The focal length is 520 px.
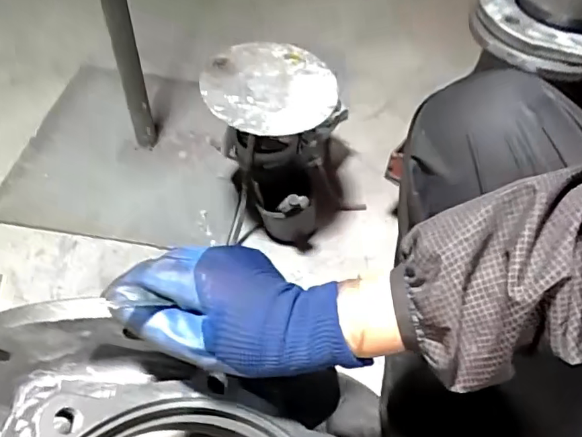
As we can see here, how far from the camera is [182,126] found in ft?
2.981

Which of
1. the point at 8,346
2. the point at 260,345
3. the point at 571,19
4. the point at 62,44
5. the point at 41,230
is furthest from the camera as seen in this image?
the point at 62,44

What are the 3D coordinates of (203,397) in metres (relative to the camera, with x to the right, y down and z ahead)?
(-0.059, 0.120, 0.349)

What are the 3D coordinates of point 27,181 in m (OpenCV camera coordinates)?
(-0.406, -0.056, 0.805)

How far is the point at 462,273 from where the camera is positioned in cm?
28.2

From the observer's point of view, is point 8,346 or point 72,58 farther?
point 72,58

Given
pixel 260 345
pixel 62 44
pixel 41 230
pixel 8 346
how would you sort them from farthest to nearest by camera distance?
pixel 62 44 > pixel 41 230 > pixel 8 346 > pixel 260 345

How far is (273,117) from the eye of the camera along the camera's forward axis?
1.981ft

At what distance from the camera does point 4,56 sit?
107.9cm

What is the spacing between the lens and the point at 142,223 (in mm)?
789

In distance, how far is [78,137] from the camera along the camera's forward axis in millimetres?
820

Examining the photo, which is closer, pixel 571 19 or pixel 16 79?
pixel 571 19

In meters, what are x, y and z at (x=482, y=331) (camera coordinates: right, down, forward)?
(0.110, 0.064, 0.300)

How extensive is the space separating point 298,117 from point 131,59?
31.1 cm

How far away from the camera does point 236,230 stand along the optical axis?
793 millimetres

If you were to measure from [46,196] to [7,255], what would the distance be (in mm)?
107

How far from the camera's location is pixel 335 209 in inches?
32.86

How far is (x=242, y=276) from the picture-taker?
329 millimetres

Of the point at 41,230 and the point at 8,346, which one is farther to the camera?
the point at 41,230

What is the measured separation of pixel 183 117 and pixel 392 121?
0.392 metres

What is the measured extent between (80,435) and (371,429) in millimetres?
347

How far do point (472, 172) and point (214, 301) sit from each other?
7.87 inches

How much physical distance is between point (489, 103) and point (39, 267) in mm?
640
